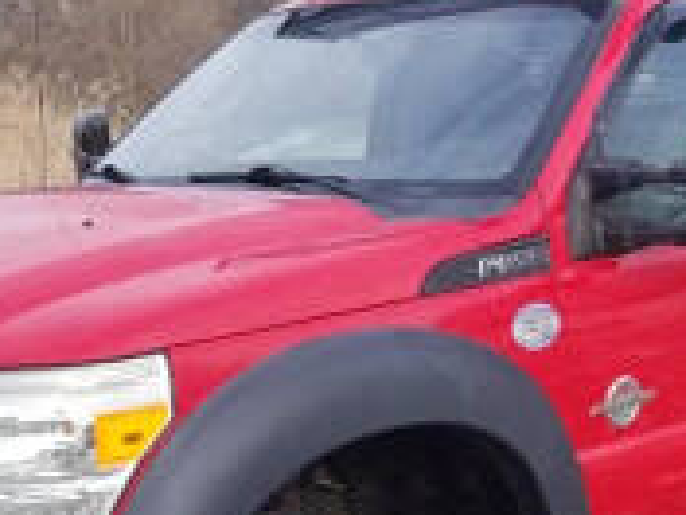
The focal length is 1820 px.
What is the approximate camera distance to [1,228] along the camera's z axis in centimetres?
411

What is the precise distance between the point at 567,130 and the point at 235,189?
0.79m

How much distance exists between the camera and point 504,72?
14.4ft

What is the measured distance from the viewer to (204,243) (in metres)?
3.76

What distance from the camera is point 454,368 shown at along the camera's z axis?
376cm

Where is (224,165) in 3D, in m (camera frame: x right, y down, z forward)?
(-0.29, -0.22, 4.61)

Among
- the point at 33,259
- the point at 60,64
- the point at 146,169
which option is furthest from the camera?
the point at 60,64

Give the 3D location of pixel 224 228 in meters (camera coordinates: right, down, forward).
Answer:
(-0.24, -0.06, 3.86)

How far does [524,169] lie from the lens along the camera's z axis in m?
4.09

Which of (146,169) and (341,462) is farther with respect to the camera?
(146,169)

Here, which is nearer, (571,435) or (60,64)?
(571,435)

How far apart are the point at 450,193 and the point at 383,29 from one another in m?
0.86

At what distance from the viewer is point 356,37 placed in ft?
15.9

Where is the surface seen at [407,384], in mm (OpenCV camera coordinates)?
(129, 253, 3653)

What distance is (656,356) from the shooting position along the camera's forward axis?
4.25 m

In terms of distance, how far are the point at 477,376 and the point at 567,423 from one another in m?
0.36

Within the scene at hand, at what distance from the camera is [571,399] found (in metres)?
4.07

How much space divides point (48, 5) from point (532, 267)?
22.6 m

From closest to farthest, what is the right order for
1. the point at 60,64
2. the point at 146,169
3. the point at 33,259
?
the point at 33,259, the point at 146,169, the point at 60,64

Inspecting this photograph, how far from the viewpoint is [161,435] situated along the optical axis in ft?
11.2

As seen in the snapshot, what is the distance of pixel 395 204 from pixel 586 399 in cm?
62

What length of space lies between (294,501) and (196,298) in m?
0.67
